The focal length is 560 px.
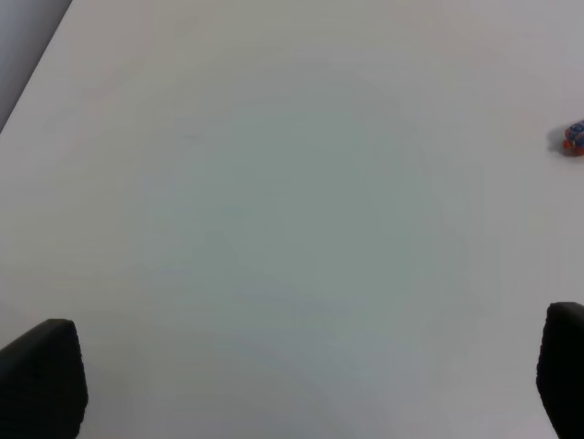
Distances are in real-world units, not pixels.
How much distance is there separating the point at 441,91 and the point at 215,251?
0.825ft

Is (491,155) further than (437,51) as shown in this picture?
No

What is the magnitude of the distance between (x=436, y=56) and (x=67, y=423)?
1.605 ft

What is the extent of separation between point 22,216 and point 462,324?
326mm

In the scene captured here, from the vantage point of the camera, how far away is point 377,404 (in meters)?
0.36

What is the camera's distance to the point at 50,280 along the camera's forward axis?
0.39 m

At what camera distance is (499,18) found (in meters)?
0.56

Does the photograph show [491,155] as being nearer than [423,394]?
No

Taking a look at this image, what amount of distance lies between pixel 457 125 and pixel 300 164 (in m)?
0.14

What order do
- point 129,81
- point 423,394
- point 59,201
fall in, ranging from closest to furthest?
point 423,394 < point 59,201 < point 129,81

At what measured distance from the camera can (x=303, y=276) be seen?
1.319 feet

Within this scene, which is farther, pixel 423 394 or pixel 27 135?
pixel 27 135

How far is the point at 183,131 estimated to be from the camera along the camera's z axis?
468mm

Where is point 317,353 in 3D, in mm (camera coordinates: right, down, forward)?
(17, 89, 373)

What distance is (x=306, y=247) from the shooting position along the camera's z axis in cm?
41.5

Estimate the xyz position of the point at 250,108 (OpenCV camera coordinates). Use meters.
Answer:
(-0.036, -0.095, 0.485)

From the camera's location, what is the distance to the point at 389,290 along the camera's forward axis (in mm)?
399

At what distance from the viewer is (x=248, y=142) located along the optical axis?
465 millimetres

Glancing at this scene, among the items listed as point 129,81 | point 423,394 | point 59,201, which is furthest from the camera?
point 129,81

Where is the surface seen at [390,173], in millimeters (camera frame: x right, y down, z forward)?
(80, -37, 454)

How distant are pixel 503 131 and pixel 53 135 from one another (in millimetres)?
373

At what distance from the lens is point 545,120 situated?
48.9cm

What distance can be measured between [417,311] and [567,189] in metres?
0.17
